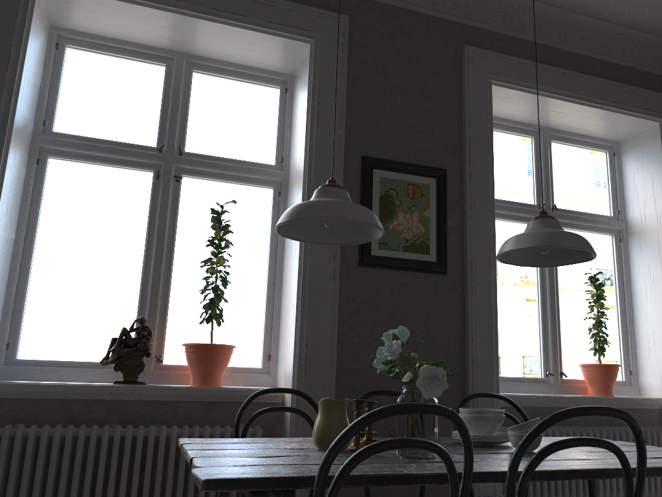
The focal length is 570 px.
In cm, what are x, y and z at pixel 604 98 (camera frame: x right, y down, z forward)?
(166, -100, 381)

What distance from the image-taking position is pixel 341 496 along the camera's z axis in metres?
2.74

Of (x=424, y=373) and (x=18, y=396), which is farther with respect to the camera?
(x=18, y=396)

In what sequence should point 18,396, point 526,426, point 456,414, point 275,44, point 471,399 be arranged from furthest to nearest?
point 275,44 → point 471,399 → point 18,396 → point 526,426 → point 456,414

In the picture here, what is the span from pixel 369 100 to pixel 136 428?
2.07 metres

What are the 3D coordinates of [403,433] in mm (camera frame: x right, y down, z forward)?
(148, 569, 1760)

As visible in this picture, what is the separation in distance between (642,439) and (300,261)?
180cm

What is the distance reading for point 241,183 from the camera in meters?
3.30

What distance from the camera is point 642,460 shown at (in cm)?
149

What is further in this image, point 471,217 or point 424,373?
point 471,217

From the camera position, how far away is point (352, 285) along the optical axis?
297 centimetres

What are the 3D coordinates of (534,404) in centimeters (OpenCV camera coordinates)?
(107, 93, 342)

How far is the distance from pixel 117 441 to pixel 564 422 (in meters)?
2.52

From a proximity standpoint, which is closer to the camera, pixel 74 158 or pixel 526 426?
pixel 526 426

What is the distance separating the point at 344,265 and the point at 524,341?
5591 mm

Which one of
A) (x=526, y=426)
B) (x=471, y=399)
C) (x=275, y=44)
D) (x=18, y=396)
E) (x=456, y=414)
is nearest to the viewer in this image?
(x=456, y=414)

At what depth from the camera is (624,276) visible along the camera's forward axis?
161 inches

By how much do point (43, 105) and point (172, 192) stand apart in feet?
2.55

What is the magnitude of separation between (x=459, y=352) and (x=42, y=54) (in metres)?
2.69

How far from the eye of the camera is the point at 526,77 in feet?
11.9

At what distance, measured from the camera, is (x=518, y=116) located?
13.0 ft

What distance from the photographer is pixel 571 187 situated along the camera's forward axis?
28.6 ft

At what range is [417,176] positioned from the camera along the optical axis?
323 cm
